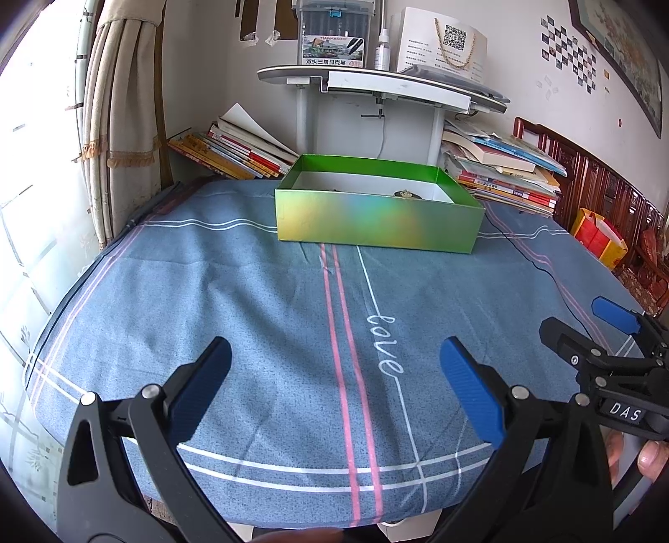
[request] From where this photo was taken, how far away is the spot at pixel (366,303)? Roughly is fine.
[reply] 25 cm
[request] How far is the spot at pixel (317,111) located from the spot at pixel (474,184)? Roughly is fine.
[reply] 43 cm
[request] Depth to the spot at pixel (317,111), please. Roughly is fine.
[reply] 59 cm
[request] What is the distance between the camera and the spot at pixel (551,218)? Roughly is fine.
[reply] 50 cm
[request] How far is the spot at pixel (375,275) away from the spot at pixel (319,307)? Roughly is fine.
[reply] 8 cm
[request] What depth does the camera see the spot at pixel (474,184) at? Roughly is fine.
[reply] 51 cm
